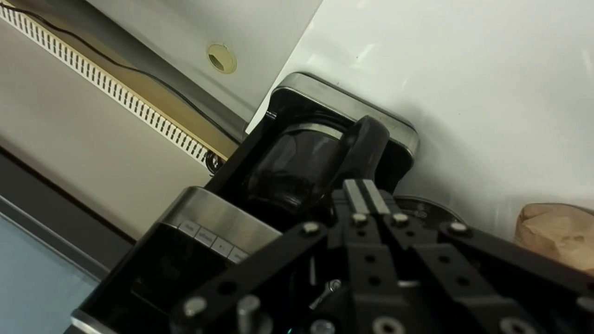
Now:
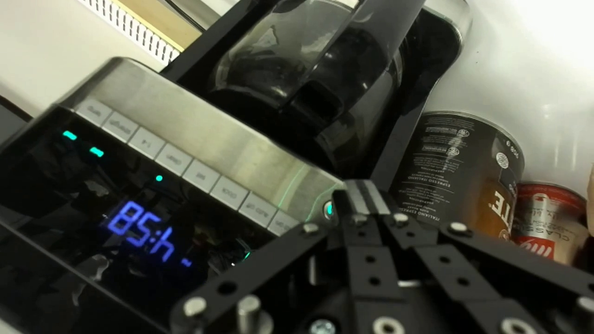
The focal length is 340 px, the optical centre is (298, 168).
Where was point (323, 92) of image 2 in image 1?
[324, 210]
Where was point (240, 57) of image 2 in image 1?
[265, 174]
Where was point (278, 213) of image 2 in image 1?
hidden
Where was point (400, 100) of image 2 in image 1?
hidden
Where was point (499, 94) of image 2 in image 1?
[445, 186]
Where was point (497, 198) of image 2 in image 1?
hidden
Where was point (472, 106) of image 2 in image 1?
[427, 193]
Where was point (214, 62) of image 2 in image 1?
[241, 172]
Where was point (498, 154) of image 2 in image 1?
hidden
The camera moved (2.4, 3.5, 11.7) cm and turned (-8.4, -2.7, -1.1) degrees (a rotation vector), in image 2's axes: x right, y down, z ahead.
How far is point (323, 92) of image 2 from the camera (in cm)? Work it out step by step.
Match in image 1: (324, 210)
Lens distortion: small
Corrected for the turn = (324, 210) rotated by (8.4, 2.7, 1.1) degrees = (340, 161)
Disparity in y = 161 − 92 = 69 px
Pixels from centre = 161 − 168 = -7 px
Depth = (focal length × move down − pixels from centre × move ahead) / disparity = (340 × 3.5 − (-7) × 11.7) / 69 = (1190 − (-81.9)) / 69 = 1271.9 / 69 = 18.4 cm
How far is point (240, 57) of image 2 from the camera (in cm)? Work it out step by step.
Match in image 1: (265, 174)
Lens distortion: small
Corrected for the turn = (265, 174) rotated by (8.4, 2.7, 1.1) degrees = (281, 123)
Disparity in y = 123 − 57 = 66 px
Pixels from centre = 123 − 168 = -45 px
Depth = (focal length × move down − pixels from centre × move ahead) / disparity = (340 × 3.5 − (-45) × 11.7) / 66 = (1190 − (-526.5)) / 66 = 1716.5 / 66 = 26.0 cm
